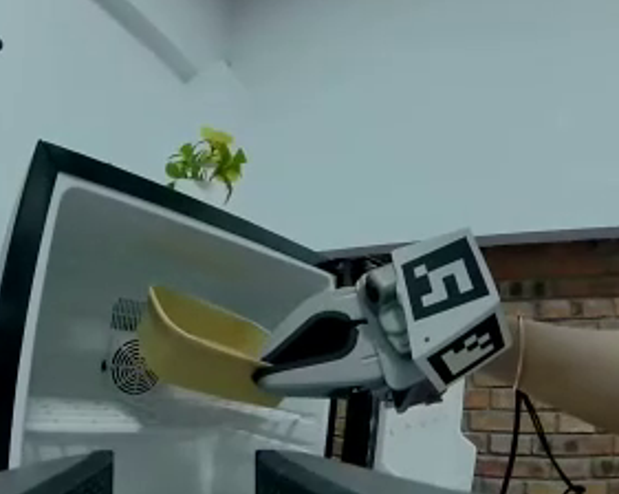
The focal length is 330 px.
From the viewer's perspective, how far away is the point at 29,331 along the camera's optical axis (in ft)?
0.519

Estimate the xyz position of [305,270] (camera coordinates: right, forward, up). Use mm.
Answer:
(-5, 429, -29)

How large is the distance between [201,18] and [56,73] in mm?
809

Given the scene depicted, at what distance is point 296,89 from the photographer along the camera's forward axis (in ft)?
3.918

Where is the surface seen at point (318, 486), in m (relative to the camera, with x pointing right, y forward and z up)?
(0.005, 0.064, -0.052)

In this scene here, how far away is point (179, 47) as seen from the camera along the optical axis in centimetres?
104.6

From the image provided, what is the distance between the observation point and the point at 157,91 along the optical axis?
0.958 metres

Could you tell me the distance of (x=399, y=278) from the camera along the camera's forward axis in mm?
256

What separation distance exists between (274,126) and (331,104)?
207 millimetres

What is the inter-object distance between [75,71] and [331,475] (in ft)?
3.245

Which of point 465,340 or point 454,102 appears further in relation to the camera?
point 454,102

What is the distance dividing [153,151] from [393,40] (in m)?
0.888

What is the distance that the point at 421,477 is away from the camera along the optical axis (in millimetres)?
447

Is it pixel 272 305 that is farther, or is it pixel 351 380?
pixel 272 305

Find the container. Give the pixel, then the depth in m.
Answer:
(199,340), 0.226 m

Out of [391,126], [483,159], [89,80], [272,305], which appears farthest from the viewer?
[391,126]

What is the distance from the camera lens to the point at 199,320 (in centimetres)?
33.9

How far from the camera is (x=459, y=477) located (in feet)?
1.784
